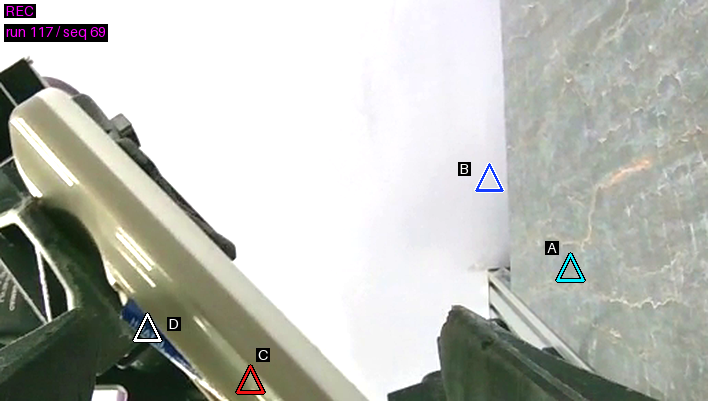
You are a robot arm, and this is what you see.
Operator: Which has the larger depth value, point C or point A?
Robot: point A
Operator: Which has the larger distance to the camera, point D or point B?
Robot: point B
